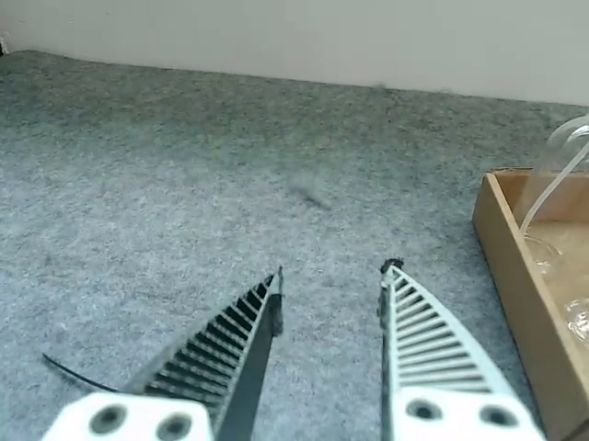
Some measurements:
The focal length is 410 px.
Query: Work out how far pixel (4,225) is from the camera's viewpoint.
Result: about 29.4 centimetres
Query: How far away does pixel (463,205) sit from the point where this was shot?
Result: about 30.1 centimetres
Query: What's the depth to pixel (265,422)?
Result: about 19.7 centimetres
Query: depth from camera for pixel (563,200)
Result: about 27.4 centimetres
Query: Does pixel (213,35) lie farther from the camera than pixel (129,400)?
Result: yes
Query: Pixel (96,216) — depth?
Result: about 29.9 centimetres
Query: Let me check the distance from pixel (265,422) to pixel (96,216).
Result: about 19.1 centimetres
